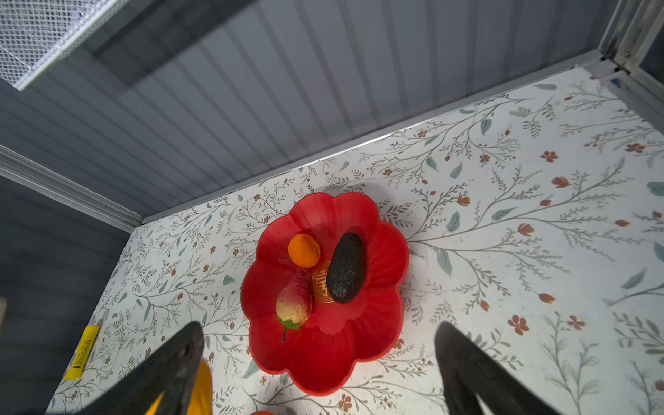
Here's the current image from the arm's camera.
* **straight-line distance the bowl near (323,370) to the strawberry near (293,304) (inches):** 3.2
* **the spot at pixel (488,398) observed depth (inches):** 2.7
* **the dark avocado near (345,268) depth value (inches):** 12.0
